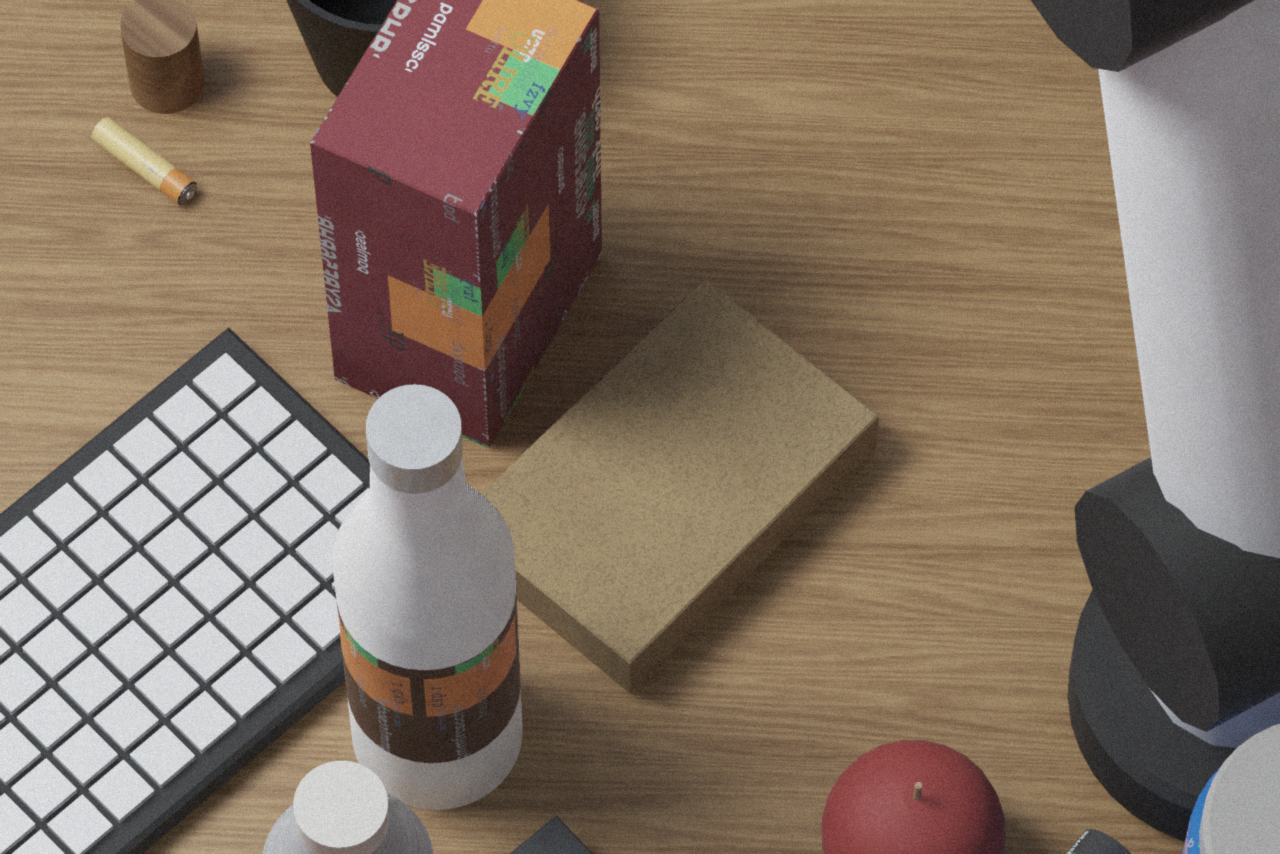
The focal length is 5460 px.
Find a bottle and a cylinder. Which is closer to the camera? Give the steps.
Bottle: pixel (428, 612), depth ≈ 177.6 cm
Cylinder: pixel (162, 54), depth ≈ 200.2 cm
Comparison: 177.6 < 200.2
Answer: bottle
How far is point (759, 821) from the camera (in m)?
1.905
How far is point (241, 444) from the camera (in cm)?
195.4
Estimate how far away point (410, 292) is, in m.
1.895
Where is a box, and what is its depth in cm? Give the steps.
Pixel: (674, 482)
Edge pixels: (535, 614), (797, 352)
Apparent size = √((797 − 535)² + (614 − 352)²) = 371 px
Physical size ≈ 13.5 cm
Distance from the camera = focal length × physical size ÷ apparent size = 5460 × 13.5 ÷ 371 = 198.7 cm
